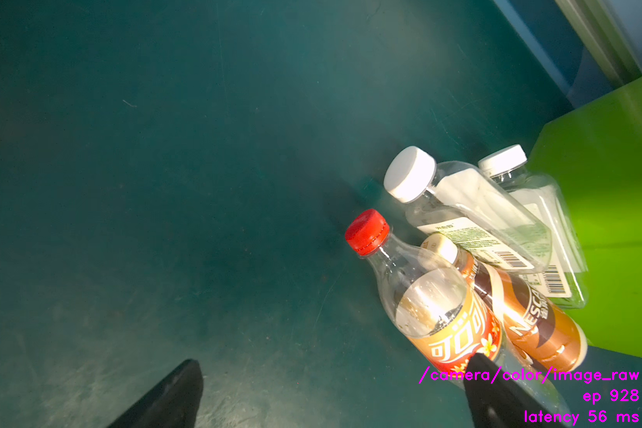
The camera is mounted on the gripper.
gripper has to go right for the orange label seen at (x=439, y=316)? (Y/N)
Y
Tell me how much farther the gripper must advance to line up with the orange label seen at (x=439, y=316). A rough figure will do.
6 centimetres
